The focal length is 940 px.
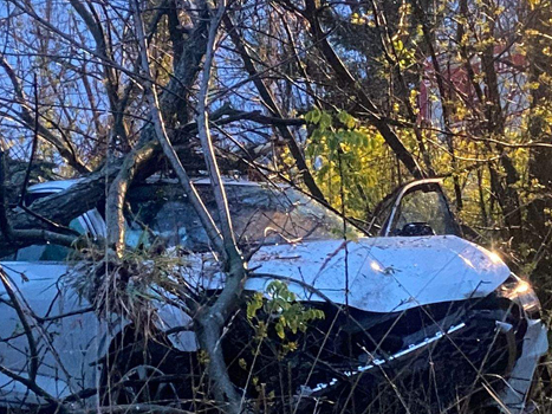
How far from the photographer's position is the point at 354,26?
7699 mm

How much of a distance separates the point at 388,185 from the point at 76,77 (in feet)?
8.31

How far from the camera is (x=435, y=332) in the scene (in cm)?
457

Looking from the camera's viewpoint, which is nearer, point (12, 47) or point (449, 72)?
point (12, 47)

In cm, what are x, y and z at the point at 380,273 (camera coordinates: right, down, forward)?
(52, 33, 469)

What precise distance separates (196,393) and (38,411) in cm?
80

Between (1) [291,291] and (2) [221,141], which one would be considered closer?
(1) [291,291]

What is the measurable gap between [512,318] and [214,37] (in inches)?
88.1

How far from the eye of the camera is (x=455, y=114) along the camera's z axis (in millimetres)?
7993

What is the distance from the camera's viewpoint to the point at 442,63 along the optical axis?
26.9 ft

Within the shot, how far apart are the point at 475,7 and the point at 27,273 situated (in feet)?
15.6

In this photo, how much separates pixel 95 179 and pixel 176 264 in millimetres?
1768

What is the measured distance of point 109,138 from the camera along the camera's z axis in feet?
19.8

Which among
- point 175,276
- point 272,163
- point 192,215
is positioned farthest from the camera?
point 272,163

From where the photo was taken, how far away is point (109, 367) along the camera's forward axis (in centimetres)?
469

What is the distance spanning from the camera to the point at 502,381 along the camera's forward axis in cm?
463

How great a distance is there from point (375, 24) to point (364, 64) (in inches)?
16.4

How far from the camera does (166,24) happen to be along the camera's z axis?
22.3 feet

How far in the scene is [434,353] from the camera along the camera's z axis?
4.56 metres

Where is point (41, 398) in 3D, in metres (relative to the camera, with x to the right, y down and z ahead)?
(-1.11, 0.91, 4.59)

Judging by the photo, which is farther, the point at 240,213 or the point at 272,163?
the point at 272,163

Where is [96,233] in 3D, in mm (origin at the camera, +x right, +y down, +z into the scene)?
(-1052, 154, 5585)

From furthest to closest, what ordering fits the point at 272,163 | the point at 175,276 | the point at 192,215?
the point at 272,163 → the point at 192,215 → the point at 175,276
